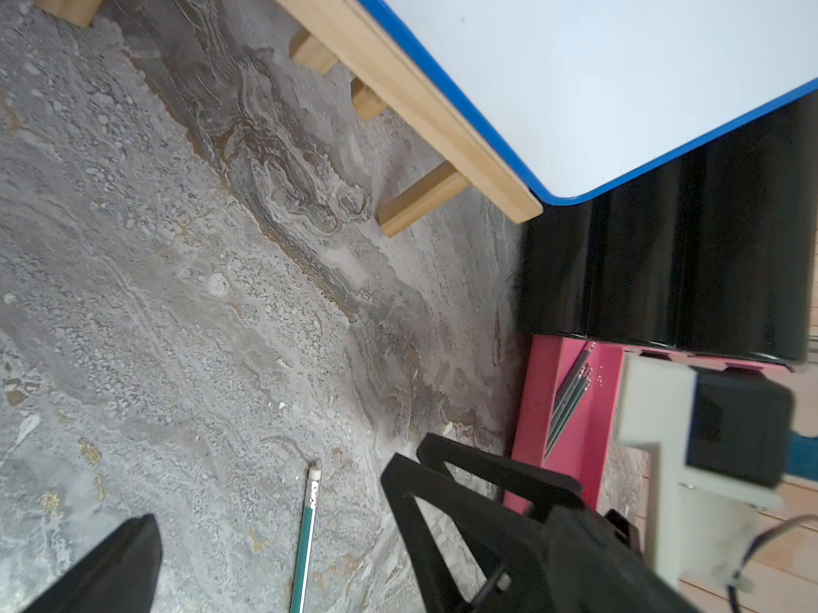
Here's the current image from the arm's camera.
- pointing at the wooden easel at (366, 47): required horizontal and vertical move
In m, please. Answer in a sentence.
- The end effector points straight at the wooden easel at (366, 47) after shifting 0.004 m to the right and 0.095 m up.
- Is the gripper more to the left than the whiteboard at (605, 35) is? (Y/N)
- Y
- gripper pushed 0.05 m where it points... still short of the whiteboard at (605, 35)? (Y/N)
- Y
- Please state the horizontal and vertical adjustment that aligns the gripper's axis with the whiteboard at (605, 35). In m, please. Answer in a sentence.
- The in-plane displacement from the gripper axis to the whiteboard at (605, 35) amounts to 0.085 m to the right and 0.098 m up.
